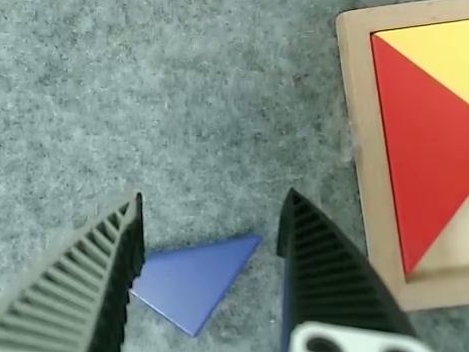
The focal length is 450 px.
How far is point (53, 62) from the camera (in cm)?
19.7
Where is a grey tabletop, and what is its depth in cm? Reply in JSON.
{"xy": [76, 52], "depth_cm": 19.7}
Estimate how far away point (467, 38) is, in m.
0.18
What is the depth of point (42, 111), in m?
0.20
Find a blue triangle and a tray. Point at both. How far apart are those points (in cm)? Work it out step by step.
Blue triangle: pixel (192, 284), depth ≈ 18.3 cm
Tray: pixel (356, 134), depth ≈ 18.7 cm
Gap across the image ≈ 9.0 cm
Depth gap = 18.7 - 18.3 = 0.4 cm
Straight-line distance = √(gap across the image² + depth gap²) = √(9.0² + 0.4²) = 9.0 cm
